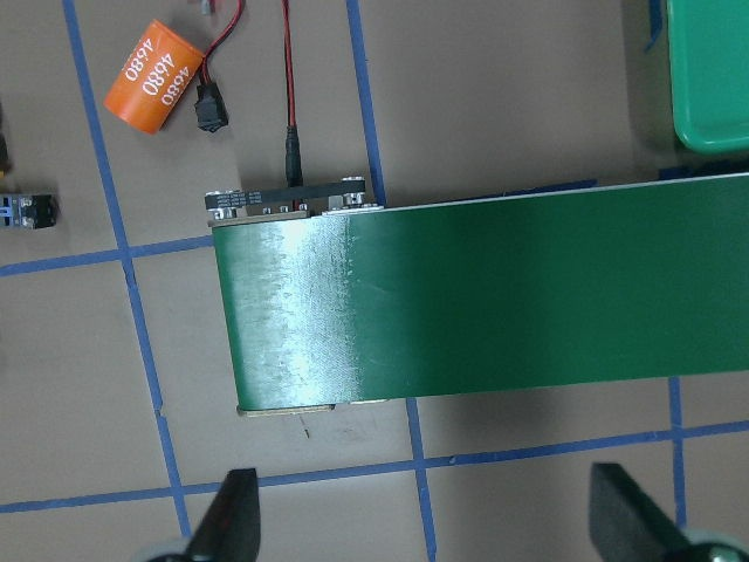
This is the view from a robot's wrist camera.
left or right from the jaws to the orange cylinder = left
gripper advance to level with the orange cylinder (centimeters) = 28.8
Wrist-cam up/down from the gripper's centerline toward the orange cylinder = up
